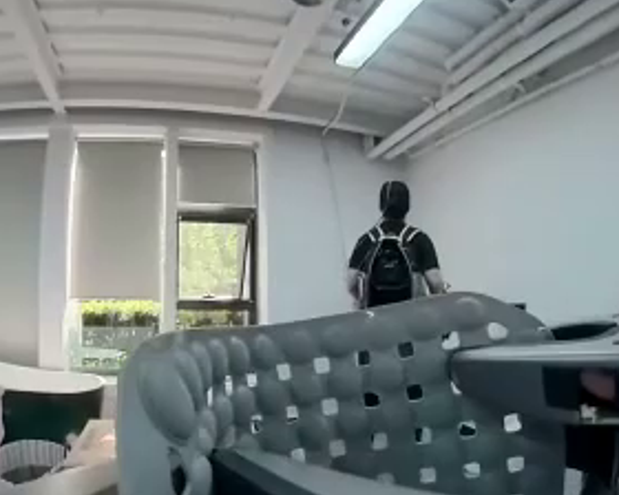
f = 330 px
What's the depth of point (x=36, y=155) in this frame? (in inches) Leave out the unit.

83

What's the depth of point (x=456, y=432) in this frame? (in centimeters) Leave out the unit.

18

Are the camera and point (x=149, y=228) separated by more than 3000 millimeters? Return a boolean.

False

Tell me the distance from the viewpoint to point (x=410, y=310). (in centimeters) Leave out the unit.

20

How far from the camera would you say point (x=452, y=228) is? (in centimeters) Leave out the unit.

306

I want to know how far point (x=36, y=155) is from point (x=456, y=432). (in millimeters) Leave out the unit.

3111

